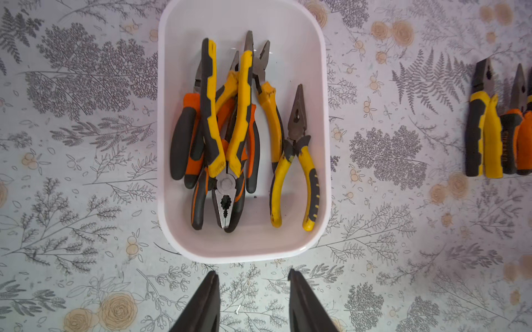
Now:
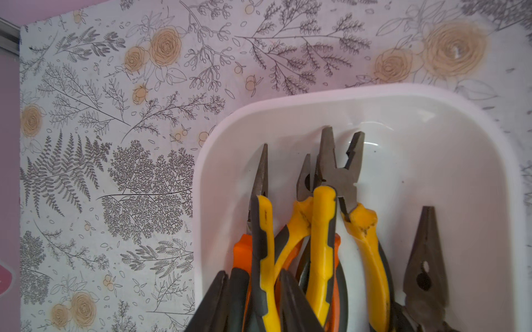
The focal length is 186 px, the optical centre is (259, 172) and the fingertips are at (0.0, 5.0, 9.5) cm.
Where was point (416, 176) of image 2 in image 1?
[296, 77]
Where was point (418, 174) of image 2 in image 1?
[296, 75]
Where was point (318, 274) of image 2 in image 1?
[242, 100]
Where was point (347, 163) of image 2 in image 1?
[260, 56]
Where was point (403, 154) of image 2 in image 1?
[290, 61]
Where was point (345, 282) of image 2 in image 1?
[258, 133]
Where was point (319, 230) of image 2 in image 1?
[242, 74]
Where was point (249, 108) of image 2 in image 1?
out of view
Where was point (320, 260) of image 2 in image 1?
[242, 91]
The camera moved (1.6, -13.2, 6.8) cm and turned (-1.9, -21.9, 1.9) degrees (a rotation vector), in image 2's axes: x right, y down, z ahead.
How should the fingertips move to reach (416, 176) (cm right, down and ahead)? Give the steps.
Same point in image 1: (296, 77)
Lens distortion: small
Without the rotation = (296, 77) rotated by (1.9, 21.9, -1.9) degrees = (378, 49)
Shift in y = 49 - 176 = -127 px
Pixels from centre = 49 - 172 = -123 px
Depth = (focal length * move down - pixels from centre * move ahead) / shift = (186 * (-13.2) - (-123) * 6.8) / (-127) = (-2455.2 - (-836.4)) / (-127) = -1618.8 / (-127) = 12.7 cm
Right of the camera = (x - centre x) * depth / focal length = (416 - 259) * 12.7 / 186 = 10.7 cm
Down from the camera = (y - centre y) * depth / focal length = (176 - 172) * 12.7 / 186 = 0.3 cm
From the fingertips = (right, down, depth) - fingertips = (10.7, 0.3, 12.7) - (0.0, 5.0, 9.5) = (10.7, -4.7, 3.2) cm
Between the fingers? no
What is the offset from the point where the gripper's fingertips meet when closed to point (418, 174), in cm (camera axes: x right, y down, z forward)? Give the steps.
Same point in image 1: (296, 75)
Lens distortion: small
Without the rotation = (296, 75) rotated by (1.9, 21.9, -1.9) degrees = (378, 47)
Shift in y = 47 - 174 = -127 px
Pixels from centre = 47 - 172 = -125 px
Depth = (focal length * move down - pixels from centre * move ahead) / shift = (186 * (-13.2) - (-125) * 6.8) / (-127) = (-2455.2 - (-850)) / (-127) = -1605.2 / (-127) = 12.6 cm
Right of the camera = (x - centre x) * depth / focal length = (418 - 259) * 12.6 / 186 = 10.8 cm
Down from the camera = (y - centre y) * depth / focal length = (174 - 172) * 12.6 / 186 = 0.1 cm
From the fingertips = (right, down, depth) - fingertips = (10.8, 0.1, 12.6) - (0.0, 5.0, 9.5) = (10.8, -4.9, 3.1) cm
Between the fingers? no
